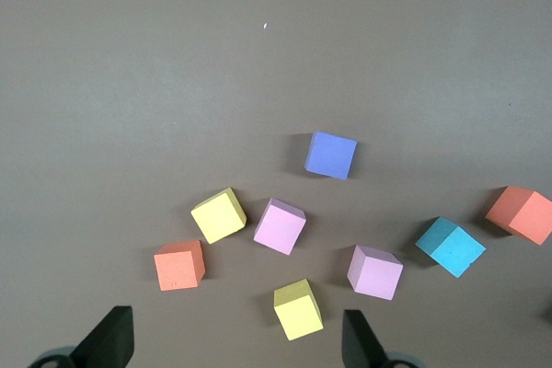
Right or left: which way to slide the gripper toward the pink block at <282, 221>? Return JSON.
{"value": "right"}
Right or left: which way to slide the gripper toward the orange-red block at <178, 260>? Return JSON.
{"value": "left"}
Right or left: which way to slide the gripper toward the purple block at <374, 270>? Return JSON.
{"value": "right"}
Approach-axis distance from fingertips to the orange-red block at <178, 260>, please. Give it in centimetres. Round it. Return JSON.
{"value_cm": 38}
